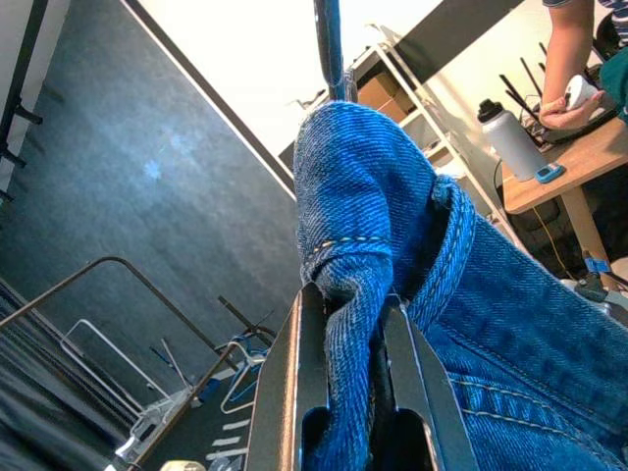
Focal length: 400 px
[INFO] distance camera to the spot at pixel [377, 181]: 9.8 centimetres
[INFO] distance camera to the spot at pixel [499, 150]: 104.8 centimetres
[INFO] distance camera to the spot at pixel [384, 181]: 9.9 centimetres
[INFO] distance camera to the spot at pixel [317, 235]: 9.1 centimetres
